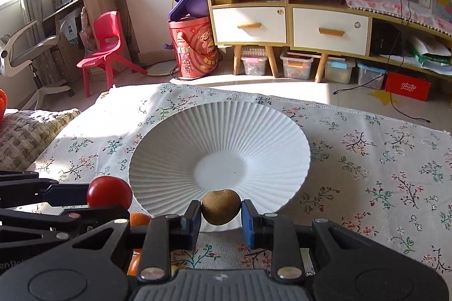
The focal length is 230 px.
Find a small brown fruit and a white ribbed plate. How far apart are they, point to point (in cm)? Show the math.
Small brown fruit: pixel (219, 205), depth ≈ 13.6 cm
White ribbed plate: pixel (244, 147), depth ≈ 30.4 cm
Offset in the image plane ≈ 4.9 cm
Depth offset = 30.4 − 13.6 = 16.8 cm
Total distance = √(offset in the image plane² + depth offset²) = √(4.9² + 16.8²) = 17.5 cm
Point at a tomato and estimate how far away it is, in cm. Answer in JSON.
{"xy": [106, 191], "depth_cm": 15.6}
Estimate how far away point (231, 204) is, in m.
0.138
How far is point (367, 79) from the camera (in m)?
0.985
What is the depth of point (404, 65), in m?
0.800
